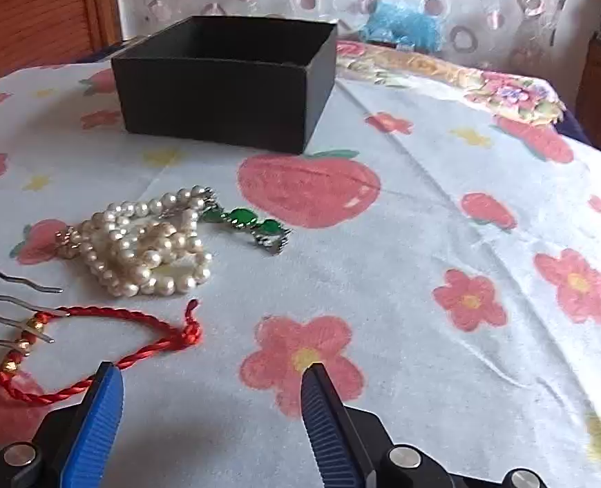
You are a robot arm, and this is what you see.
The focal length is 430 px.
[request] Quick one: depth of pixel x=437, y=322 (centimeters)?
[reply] 17
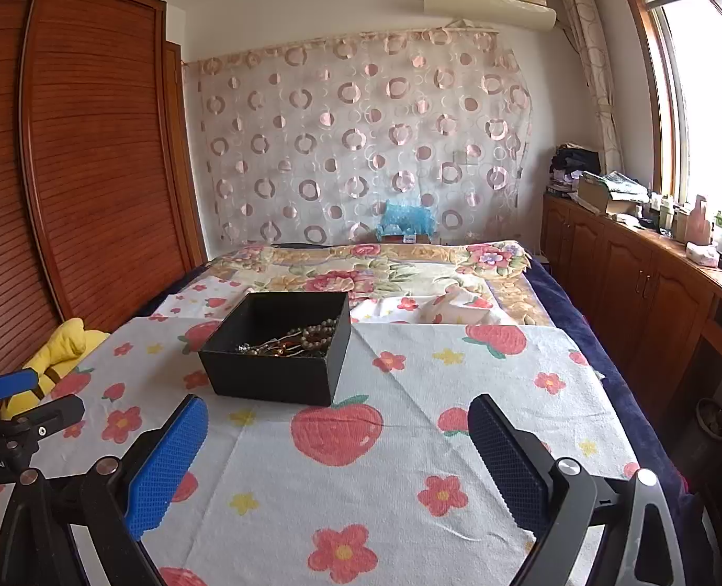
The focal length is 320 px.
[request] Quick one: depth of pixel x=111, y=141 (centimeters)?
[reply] 80
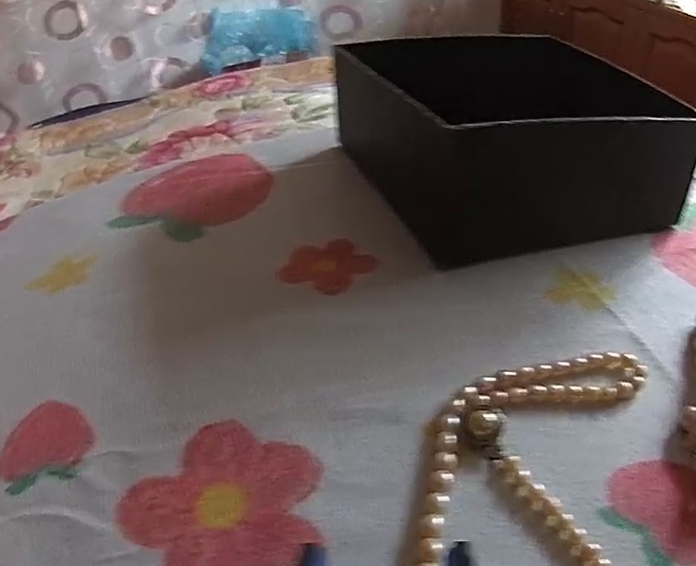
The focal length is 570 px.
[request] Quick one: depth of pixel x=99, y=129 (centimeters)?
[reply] 120
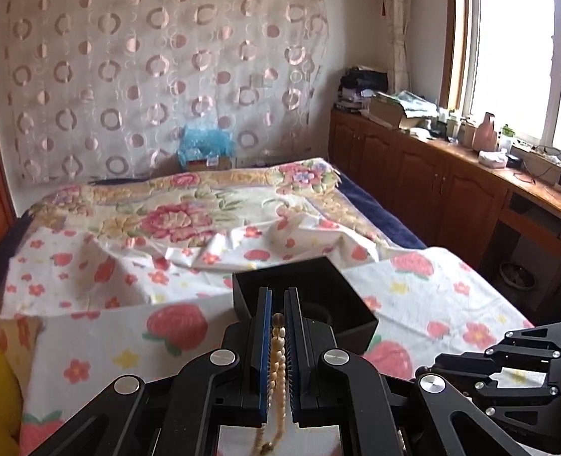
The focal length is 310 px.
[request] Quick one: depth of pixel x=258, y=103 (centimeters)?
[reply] 206
